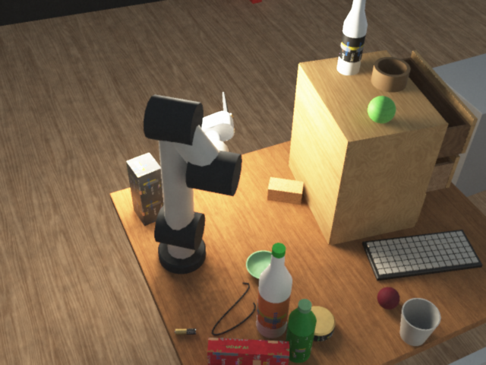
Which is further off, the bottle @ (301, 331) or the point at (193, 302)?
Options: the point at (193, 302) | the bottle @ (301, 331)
the point at (193, 302)
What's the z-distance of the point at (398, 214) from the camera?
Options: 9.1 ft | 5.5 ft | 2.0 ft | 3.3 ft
5.5 ft
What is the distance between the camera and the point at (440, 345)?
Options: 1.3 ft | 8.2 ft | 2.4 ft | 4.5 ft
8.2 ft
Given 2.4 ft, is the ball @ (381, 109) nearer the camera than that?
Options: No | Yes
No
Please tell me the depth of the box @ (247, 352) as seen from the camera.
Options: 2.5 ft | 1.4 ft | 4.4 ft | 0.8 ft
4.4 ft
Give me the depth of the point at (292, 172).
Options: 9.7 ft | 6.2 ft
6.2 ft
